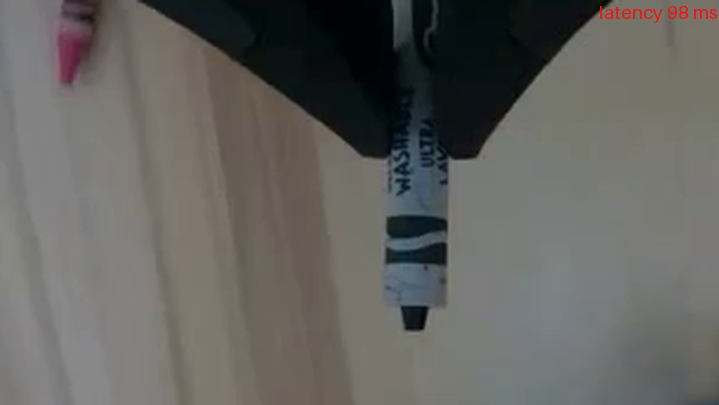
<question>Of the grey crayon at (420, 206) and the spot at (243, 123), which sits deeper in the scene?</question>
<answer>The spot at (243, 123).</answer>
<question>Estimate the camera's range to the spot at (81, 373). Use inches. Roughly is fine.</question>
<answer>About 9 inches.</answer>
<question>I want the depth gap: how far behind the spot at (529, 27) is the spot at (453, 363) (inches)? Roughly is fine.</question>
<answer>About 5 inches.</answer>
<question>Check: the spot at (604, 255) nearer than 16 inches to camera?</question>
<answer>Yes.</answer>
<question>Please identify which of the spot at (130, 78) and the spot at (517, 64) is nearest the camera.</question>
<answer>The spot at (517, 64).</answer>
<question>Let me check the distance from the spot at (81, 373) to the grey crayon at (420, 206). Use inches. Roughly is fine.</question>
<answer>About 7 inches.</answer>
